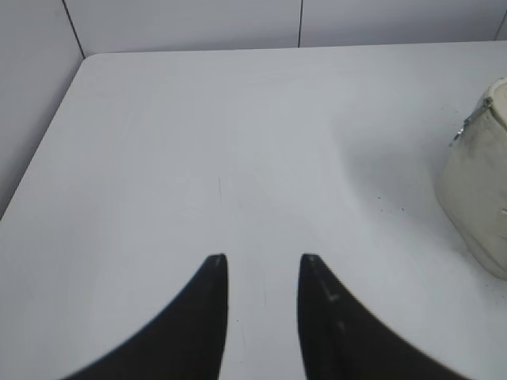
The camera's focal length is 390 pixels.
- Starting at the bag seen at column 478, row 199 in the picture, would you move down or up to reach the zipper seen at column 478, row 114?
- Up.
- Hey, are your fingertips off to the right of the bag seen at column 478, row 199? Return a boolean.
- False
- left or right: gripper position relative to the zipper seen at column 478, row 114 in the image?
- Left.
